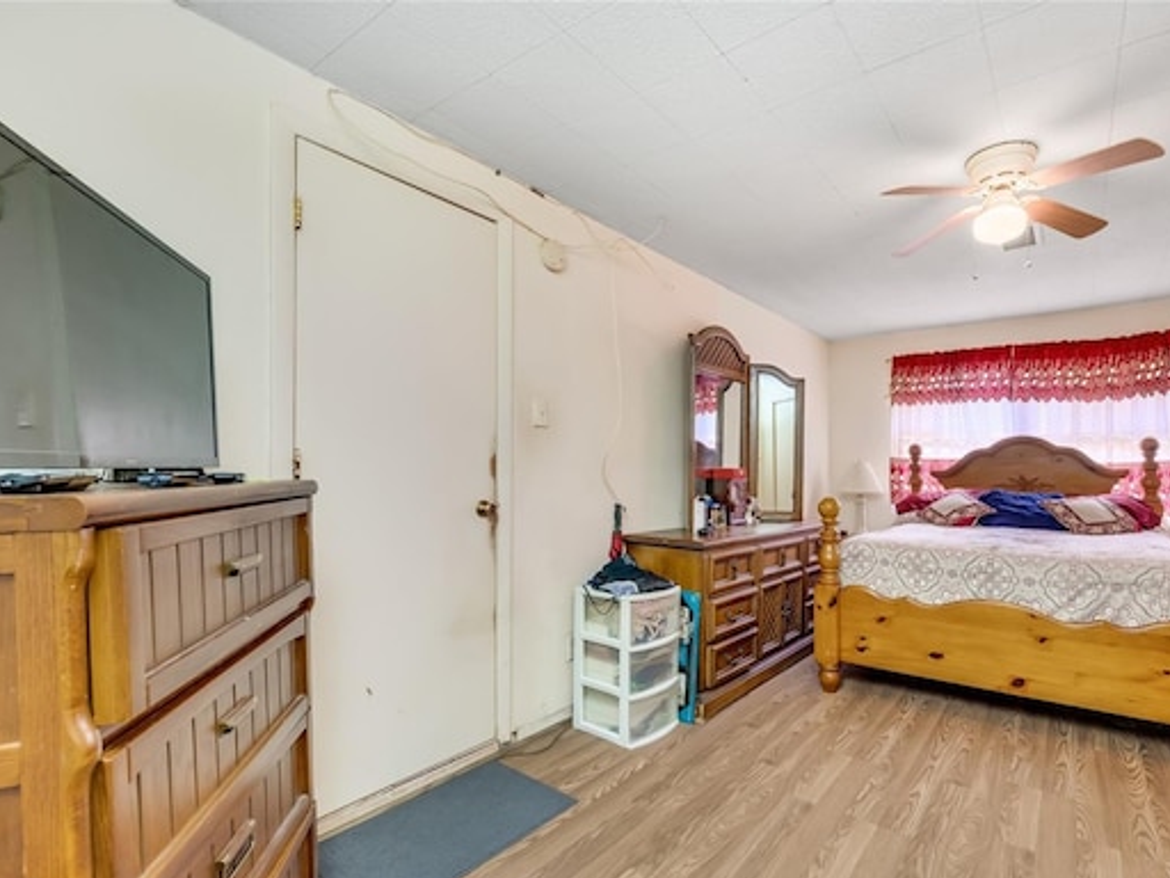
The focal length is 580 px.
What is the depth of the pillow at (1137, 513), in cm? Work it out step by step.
Opposite edges: (1115, 493), (1154, 529)
Actual span ~ 32.9 cm
Span in pixels = sqrt((1154 - 1115)**2 + (529 - 493)**2) = 53 px
Depth = focal length * actual span / span in pixels = 580 * 32.9 / 53 = 360.0 cm
